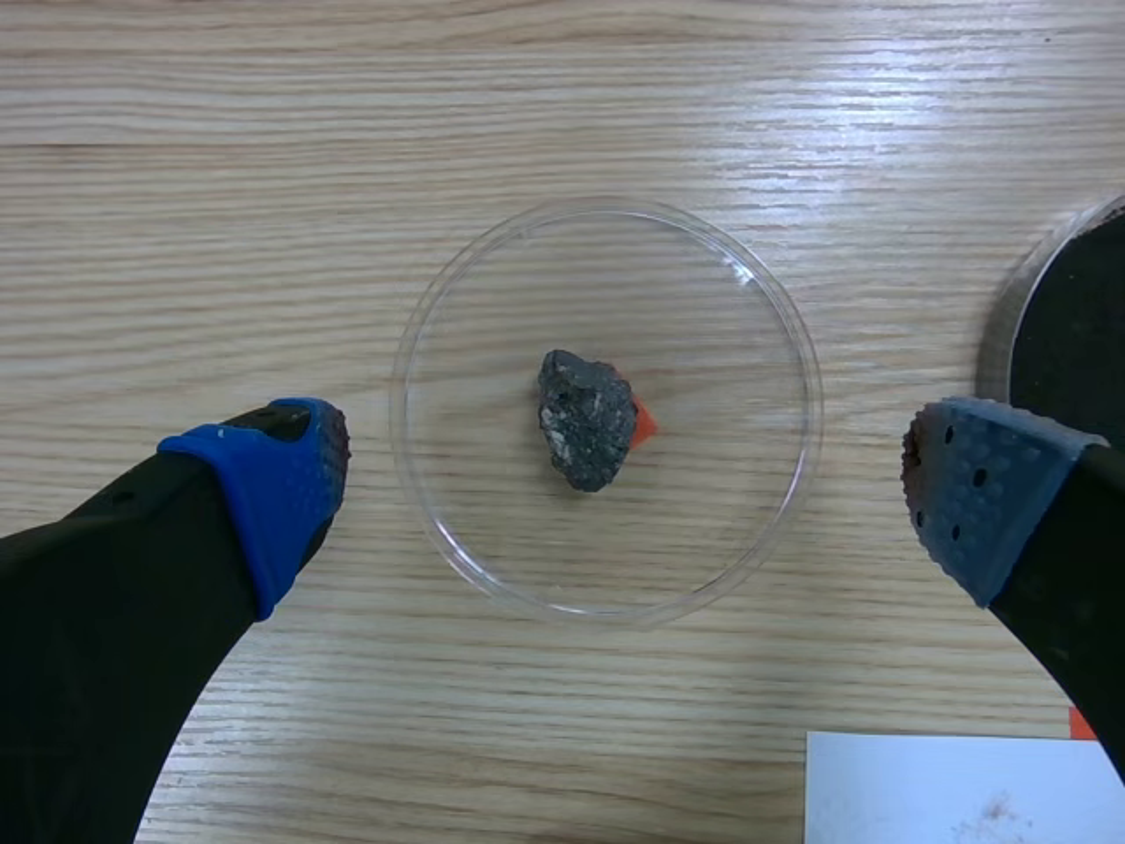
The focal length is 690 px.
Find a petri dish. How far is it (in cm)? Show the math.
Pixel: (635, 285)
Edges: (392, 394), (819, 425)
Size in the image = √((819 − 392)² + (425 − 394)²) = 428 px
Physical size ≈ 9.6 cm
Distance = focal length × physical size / size in the image = 690 × 9.6 / 428 = 15.5 cm
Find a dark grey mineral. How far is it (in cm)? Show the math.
Pixel: (587, 412)
Edges: (587, 363), (587, 491)
Size in the image = 491 − 363 = 128 px
Physical size ≈ 2.7 cm
Distance = focal length × physical size / size in the image = 690 × 2.7 / 128 = 14.6 cm
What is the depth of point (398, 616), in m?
0.16
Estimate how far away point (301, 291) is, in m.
0.16
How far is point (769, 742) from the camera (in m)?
0.15
